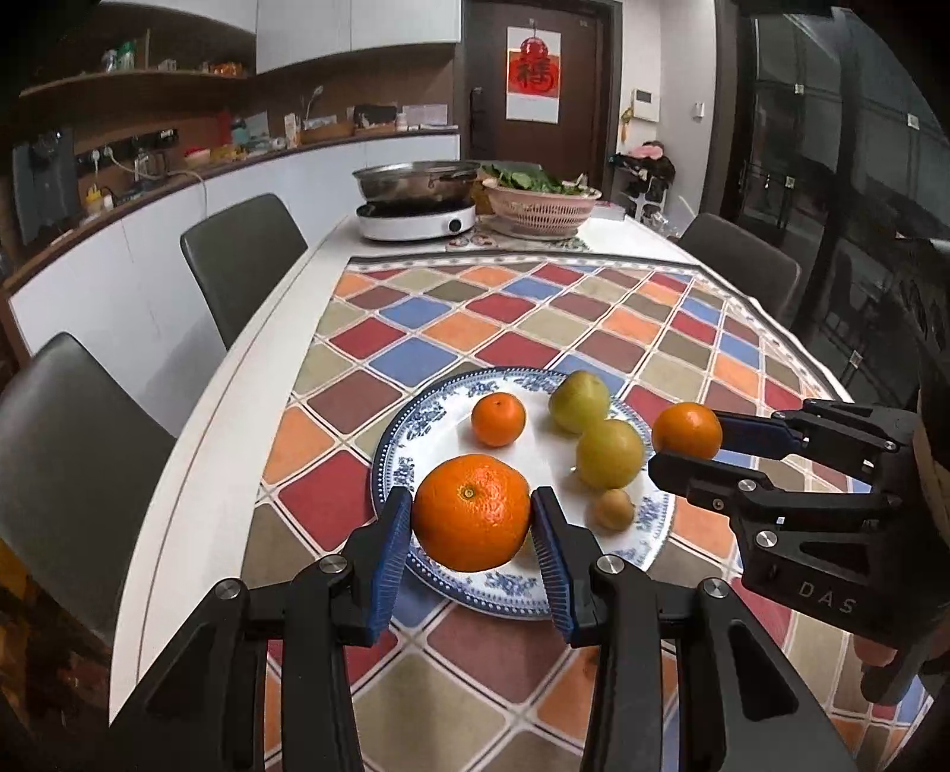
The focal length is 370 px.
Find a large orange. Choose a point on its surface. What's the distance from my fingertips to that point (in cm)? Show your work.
Where the fingertips would meet: pixel (470, 499), depth: about 13.1 cm
Large orange: pixel (469, 508), depth: about 10.2 cm
Forward = object depth - fingertip depth = 10.2 - 13.1 = -2.9 cm
Right of the fingertips: about 0.0 cm
Down from the fingertips: about -0.5 cm
Total distance = sqrt(forward^2 + right^2 + down^2) = sqrt((-2.9)^2 + 0.0^2 + (-0.5)^2) = 2.9 cm
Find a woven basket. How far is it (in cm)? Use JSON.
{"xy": [542, 212], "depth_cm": 60.3}
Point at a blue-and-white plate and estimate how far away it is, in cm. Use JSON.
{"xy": [430, 430], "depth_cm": 28.1}
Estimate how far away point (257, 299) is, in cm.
64.4
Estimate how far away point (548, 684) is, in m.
0.151
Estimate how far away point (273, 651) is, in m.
0.152
